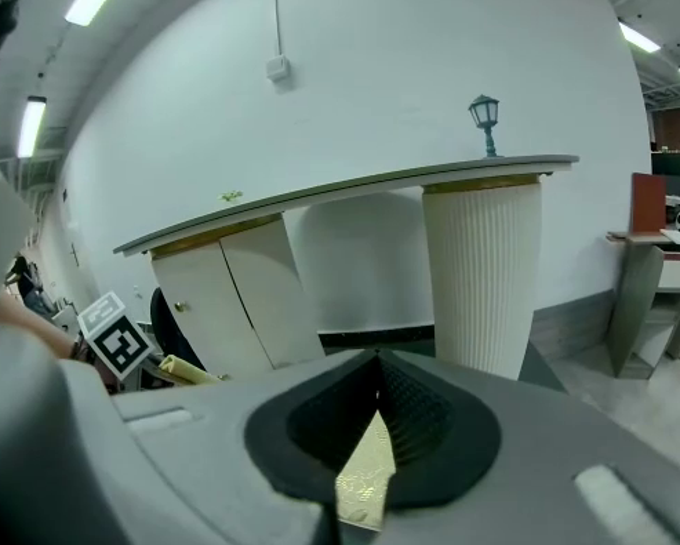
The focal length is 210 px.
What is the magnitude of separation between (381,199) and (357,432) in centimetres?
76.0

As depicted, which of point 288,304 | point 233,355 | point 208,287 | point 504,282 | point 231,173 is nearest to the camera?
point 504,282

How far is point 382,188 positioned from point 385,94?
594 mm

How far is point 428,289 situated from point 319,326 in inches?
22.03

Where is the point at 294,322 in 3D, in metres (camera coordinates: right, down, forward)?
(-0.131, 0.142, 0.602)

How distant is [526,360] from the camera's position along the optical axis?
0.606 metres

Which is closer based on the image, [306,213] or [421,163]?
[421,163]

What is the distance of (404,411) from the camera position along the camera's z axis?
0.084 m

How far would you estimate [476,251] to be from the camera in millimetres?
341

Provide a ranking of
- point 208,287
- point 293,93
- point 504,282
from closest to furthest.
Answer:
point 504,282, point 208,287, point 293,93

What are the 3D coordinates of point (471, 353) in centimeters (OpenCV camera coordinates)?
(31.6, 21.3, 44.3)

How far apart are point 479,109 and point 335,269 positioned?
2.503 feet

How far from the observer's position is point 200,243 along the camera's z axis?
0.402 meters

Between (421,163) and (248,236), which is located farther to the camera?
(421,163)

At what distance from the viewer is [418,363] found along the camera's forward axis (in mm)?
90

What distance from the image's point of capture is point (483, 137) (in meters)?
0.554

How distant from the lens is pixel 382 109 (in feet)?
1.998

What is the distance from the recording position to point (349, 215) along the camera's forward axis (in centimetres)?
80.3

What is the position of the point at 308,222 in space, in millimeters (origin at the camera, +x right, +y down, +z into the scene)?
(-135, -204, 855)

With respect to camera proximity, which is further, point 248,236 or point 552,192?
point 552,192

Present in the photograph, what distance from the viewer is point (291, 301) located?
598 mm

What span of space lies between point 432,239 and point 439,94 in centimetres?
59.2

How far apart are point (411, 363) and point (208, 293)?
472 millimetres
